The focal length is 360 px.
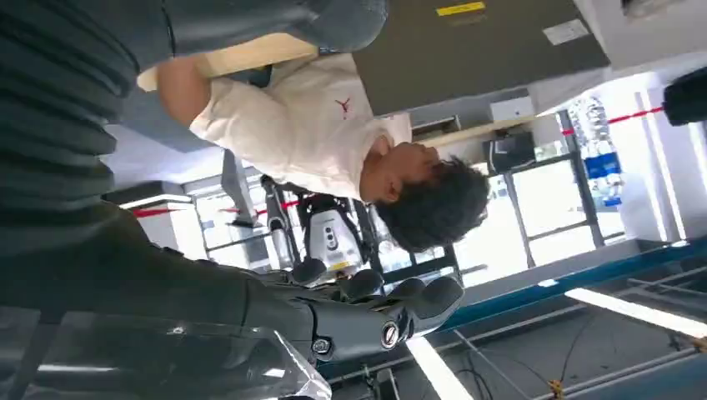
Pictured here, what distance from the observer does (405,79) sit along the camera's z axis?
47.2 centimetres

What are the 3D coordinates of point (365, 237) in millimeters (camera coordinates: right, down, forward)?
(68, 209, 2136)

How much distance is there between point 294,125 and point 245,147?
0.395 feet

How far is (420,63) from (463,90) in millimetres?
68

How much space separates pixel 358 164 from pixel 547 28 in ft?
1.48

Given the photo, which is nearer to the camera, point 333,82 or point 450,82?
point 450,82

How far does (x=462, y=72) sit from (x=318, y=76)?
430 millimetres

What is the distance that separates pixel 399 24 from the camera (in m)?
0.50

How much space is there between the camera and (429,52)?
486 mm

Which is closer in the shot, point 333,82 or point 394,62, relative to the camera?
point 394,62

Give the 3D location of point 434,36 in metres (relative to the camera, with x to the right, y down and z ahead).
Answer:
(0.111, -0.229, 0.494)

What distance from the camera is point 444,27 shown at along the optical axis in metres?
0.50

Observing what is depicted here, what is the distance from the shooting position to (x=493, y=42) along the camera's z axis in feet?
1.63

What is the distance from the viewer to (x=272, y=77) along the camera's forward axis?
855mm

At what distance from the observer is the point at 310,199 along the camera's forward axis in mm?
2145

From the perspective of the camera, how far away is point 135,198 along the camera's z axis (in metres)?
4.16

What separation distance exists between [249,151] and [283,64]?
22.6 centimetres

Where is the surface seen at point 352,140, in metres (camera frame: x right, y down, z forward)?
(-0.004, -0.144, 0.835)

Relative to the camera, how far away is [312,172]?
84.9 centimetres

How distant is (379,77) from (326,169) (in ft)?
1.29
